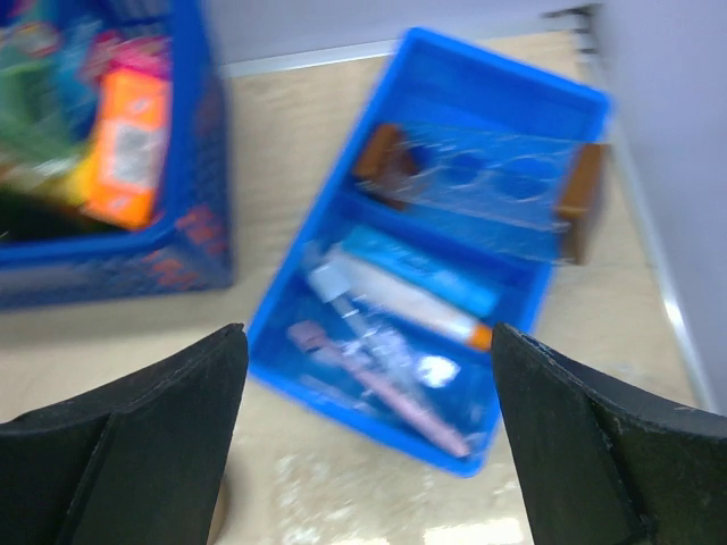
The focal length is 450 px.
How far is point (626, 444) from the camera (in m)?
0.070
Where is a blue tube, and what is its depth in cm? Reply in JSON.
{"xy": [420, 273], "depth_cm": 40.5}
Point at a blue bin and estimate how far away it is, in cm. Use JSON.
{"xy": [500, 97], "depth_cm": 43.7}
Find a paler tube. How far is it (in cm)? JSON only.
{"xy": [386, 298], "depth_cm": 38.8}
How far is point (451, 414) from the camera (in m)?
0.396
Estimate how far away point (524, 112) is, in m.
0.442
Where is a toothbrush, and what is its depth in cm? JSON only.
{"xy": [392, 392], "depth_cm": 35.5}
